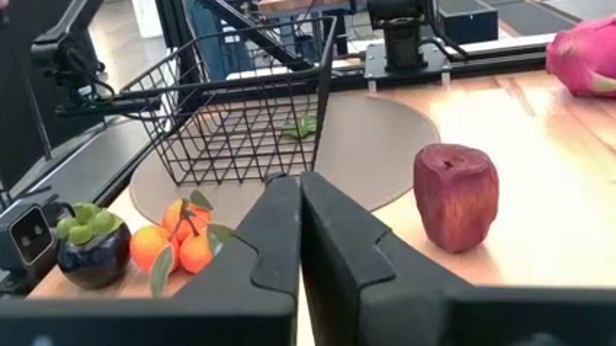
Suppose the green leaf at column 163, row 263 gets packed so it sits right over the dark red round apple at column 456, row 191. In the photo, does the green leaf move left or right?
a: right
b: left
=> a
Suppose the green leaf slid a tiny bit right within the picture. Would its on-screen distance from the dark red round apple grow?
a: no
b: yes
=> a
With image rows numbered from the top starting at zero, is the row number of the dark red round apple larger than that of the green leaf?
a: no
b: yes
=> a
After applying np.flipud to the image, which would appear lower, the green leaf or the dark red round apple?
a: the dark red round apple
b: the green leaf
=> a
